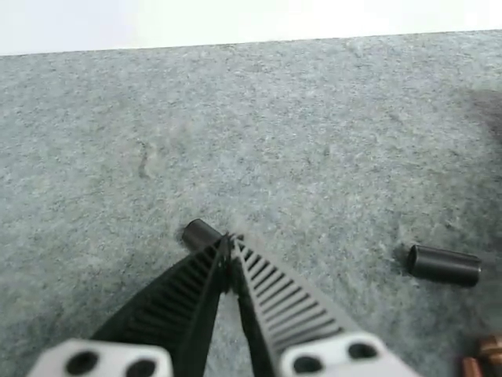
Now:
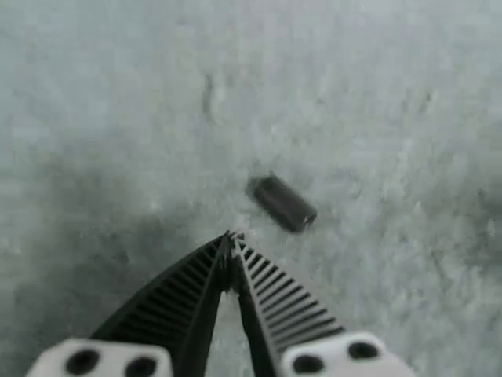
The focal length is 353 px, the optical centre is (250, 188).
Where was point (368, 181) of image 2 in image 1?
[283, 218]
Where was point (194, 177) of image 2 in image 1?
[129, 227]
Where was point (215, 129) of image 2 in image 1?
[150, 187]
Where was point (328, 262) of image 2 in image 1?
hidden
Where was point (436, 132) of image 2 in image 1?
[336, 176]
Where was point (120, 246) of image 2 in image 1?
[53, 295]
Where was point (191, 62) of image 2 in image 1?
[130, 135]
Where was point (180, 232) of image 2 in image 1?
[113, 277]
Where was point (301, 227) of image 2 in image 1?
hidden
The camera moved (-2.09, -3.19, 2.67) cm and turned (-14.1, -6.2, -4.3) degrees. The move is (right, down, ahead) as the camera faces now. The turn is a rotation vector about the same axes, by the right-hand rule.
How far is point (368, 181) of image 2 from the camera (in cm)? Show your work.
Match in image 1: (283, 218)
Lens distortion: small
Without the rotation = (283, 218) rotated by (14.1, 6.2, 4.3) degrees = (324, 134)
Disparity in y = 134 − 181 = -47 px
Pixels from centre = 134 − 188 = -54 px
Depth = (focal length × move down − pixels from centre × move ahead) ÷ disparity = (353 × (-3.19) − (-54) × 2.67) ÷ (-47) = (-1126.07 − (-144.18)) ÷ (-47) = -981.89 ÷ (-47) = 20.9 cm
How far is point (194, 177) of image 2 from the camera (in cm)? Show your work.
Match in image 1: (129, 227)
Lens distortion: small
Without the rotation = (129, 227) rotated by (14.1, 6.2, 4.3) degrees = (171, 132)
Disparity in y = 132 − 177 = -45 px
Pixels from centre = 132 − 188 = -56 px
Depth = (focal length × move down − pixels from centre × move ahead) ÷ disparity = (353 × (-3.19) − (-56) × 2.67) ÷ (-45) = (-1126.07 − (-149.52)) ÷ (-45) = -976.55 ÷ (-45) = 21.7 cm
